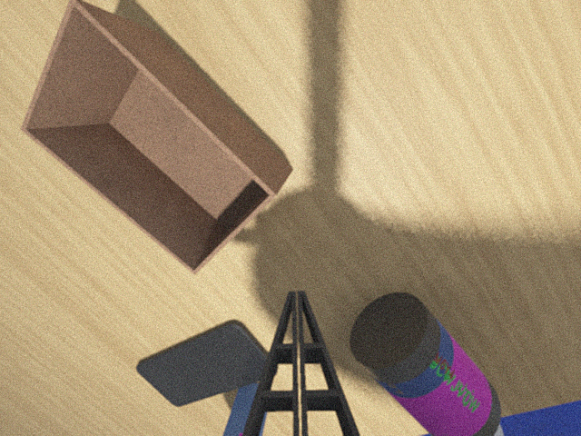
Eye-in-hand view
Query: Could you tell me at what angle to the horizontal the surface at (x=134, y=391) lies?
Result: 0°.
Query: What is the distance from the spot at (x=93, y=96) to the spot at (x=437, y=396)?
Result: 27.7 cm.
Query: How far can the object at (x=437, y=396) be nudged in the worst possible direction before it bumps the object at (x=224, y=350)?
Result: 9.5 cm.
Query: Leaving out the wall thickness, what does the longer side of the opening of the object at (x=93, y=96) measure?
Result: 11.4 cm.
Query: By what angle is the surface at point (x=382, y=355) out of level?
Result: 90°.
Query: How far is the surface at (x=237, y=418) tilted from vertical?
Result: 0°.
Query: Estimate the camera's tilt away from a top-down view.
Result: 25°.
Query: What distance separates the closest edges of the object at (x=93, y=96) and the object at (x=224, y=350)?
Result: 9.1 cm.
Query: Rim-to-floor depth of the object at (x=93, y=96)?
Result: 5.5 cm.
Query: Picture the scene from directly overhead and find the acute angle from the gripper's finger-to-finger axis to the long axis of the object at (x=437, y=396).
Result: 50°.
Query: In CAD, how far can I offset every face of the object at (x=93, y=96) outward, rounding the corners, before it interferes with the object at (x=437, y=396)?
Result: 11.9 cm.
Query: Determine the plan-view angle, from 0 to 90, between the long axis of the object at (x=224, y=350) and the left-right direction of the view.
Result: 34°.
